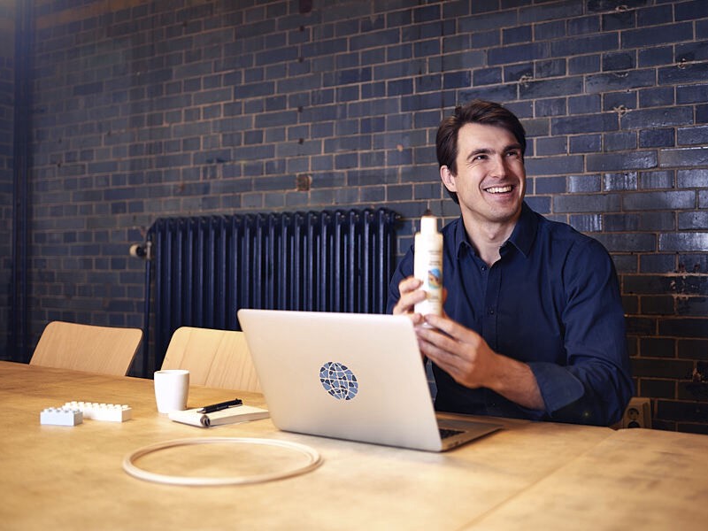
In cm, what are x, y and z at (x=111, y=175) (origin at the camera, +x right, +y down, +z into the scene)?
(-166, -61, 517)

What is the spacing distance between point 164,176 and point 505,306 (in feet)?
11.0

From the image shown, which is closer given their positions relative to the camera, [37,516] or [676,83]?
[37,516]

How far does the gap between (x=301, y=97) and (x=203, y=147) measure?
0.78 meters

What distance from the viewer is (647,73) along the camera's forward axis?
3.33 m

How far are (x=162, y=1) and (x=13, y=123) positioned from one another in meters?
1.59

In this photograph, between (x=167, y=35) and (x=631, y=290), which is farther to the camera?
(x=167, y=35)

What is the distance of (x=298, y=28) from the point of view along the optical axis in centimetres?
436

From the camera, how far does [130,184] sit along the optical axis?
5070mm

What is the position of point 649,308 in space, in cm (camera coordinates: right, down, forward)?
(132, 19, 334)

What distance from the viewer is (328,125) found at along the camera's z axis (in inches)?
167

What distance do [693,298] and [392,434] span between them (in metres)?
2.42

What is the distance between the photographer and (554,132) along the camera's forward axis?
355 centimetres

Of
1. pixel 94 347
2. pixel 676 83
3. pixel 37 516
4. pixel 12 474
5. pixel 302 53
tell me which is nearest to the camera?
pixel 37 516

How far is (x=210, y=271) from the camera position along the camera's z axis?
452 centimetres

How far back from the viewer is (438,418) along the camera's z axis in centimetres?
157

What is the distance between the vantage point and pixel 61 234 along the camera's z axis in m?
5.45

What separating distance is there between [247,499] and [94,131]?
15.6 feet

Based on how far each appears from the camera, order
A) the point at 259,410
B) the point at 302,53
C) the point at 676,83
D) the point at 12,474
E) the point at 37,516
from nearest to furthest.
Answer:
the point at 37,516
the point at 12,474
the point at 259,410
the point at 676,83
the point at 302,53

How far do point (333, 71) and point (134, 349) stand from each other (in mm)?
2303

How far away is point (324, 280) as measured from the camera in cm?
405

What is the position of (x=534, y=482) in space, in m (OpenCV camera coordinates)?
(0.26, 0.31, 1.08)

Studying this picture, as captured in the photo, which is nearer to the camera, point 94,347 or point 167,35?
point 94,347
